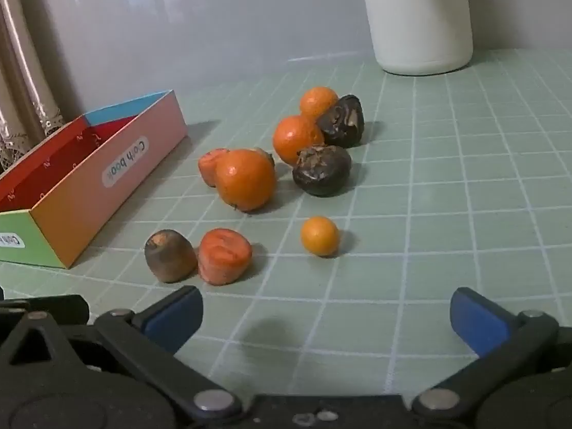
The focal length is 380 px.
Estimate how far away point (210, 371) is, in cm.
15.4
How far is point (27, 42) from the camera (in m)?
0.615
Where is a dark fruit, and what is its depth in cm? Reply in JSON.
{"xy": [321, 172], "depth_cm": 25.2}
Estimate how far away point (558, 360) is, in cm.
7.2
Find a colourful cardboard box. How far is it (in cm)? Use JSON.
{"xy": [42, 213], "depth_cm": 22.5}
